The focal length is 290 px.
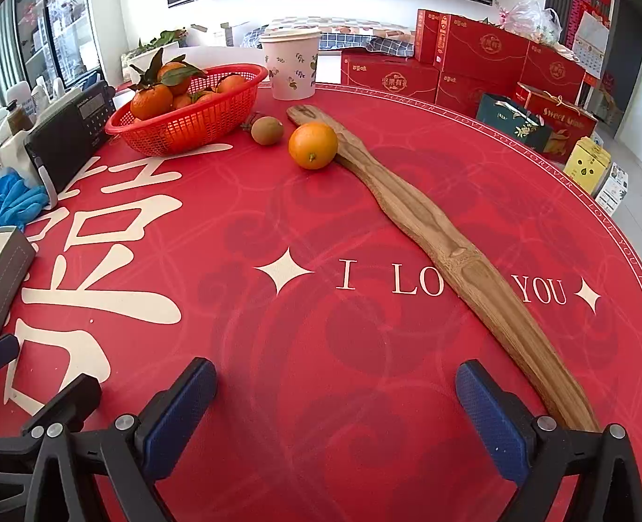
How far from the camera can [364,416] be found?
10.0 cm

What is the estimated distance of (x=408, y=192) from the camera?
0.559ft

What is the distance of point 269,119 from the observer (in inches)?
8.42

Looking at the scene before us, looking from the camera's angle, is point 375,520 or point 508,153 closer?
point 375,520

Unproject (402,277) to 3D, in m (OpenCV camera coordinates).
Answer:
(0.041, 0.008, 0.141)

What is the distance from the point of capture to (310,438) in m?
0.096

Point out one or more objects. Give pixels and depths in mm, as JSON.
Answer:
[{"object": "loose orange", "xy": [312, 145], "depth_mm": 180}, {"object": "paper cup", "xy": [291, 65], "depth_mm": 264}, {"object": "long wooden slat", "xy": [445, 257], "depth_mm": 138}, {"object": "kiwi", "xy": [267, 130], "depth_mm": 214}]

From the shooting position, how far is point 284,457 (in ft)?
0.298

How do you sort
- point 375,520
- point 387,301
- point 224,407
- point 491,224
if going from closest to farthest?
1. point 375,520
2. point 224,407
3. point 387,301
4. point 491,224

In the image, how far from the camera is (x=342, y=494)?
8.0 centimetres

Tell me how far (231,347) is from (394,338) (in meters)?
0.073

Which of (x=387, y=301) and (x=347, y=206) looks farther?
(x=347, y=206)

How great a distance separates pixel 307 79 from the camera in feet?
0.940

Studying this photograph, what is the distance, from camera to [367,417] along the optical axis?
3.93 inches

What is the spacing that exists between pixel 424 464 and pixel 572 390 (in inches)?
3.15

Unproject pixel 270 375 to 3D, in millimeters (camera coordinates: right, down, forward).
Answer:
(-22, 47, 112)

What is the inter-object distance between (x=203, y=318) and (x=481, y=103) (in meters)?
1.278

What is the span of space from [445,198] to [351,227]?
0.073m
